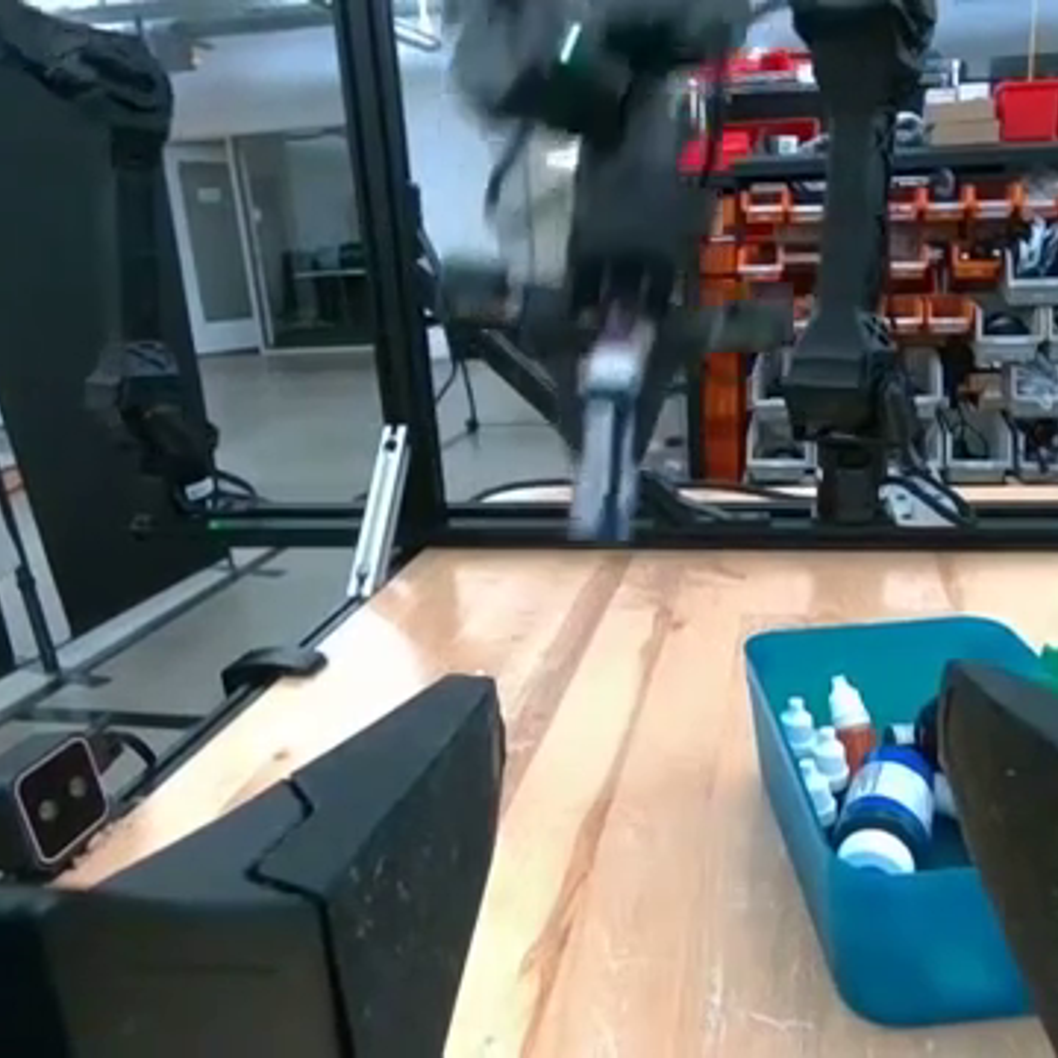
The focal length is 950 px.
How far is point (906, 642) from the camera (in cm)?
43.6
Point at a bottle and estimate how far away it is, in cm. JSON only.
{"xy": [886, 812], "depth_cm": 35.3}
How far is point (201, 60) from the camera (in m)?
3.860
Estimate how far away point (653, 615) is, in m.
0.651
